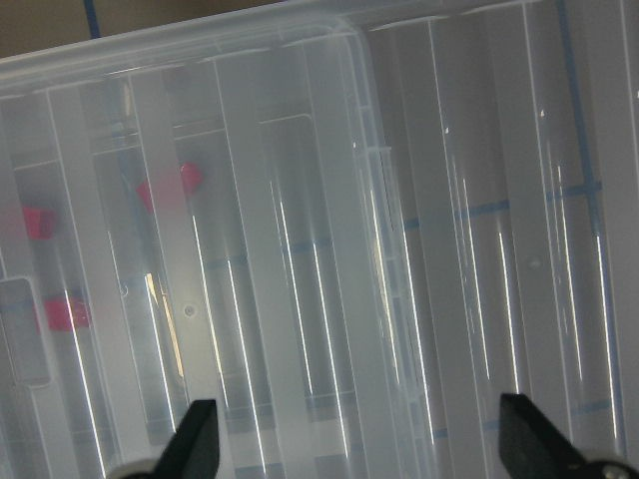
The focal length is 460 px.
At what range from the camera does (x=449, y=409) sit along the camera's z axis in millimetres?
516

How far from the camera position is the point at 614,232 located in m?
0.489

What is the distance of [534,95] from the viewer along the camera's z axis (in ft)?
1.569

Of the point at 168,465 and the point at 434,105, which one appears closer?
the point at 168,465

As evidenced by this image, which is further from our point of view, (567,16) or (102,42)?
(567,16)

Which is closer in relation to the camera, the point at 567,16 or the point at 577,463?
the point at 577,463

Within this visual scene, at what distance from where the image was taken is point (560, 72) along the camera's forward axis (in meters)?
0.475

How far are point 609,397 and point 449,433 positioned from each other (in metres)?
0.179

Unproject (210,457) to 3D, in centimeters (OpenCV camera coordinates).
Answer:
(-3.3, 6.4, 13.7)

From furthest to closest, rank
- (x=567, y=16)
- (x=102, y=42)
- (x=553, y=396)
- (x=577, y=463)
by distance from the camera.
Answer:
(x=553, y=396)
(x=567, y=16)
(x=102, y=42)
(x=577, y=463)

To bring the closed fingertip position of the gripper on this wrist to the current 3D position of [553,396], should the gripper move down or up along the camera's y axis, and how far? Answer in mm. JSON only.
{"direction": "down", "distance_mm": 115}

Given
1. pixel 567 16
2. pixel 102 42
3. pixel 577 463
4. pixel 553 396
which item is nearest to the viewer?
pixel 577 463

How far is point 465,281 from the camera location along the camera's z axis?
50.1 cm

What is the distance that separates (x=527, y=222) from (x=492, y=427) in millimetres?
231

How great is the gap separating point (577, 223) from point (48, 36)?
0.598 m

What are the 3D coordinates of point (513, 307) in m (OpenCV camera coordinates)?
(0.207, 0.074, 0.501)

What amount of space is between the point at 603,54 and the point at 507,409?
1.548 ft

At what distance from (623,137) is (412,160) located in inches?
8.58

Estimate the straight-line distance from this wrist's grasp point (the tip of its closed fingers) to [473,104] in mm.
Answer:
405

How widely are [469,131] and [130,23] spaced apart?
0.375 meters

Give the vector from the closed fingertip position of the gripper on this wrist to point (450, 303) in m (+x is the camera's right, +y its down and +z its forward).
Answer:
(0.128, 0.012, 0.343)

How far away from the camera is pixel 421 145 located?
1.600 feet

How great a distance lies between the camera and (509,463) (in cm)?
13.8

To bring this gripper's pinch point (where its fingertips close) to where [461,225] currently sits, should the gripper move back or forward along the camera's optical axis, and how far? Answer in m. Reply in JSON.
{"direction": "forward", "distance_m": 0.334}

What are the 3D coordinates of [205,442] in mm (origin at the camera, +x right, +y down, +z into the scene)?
(-33, 57, 130)

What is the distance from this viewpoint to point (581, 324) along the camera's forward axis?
50.0cm

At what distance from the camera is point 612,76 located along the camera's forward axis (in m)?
0.473
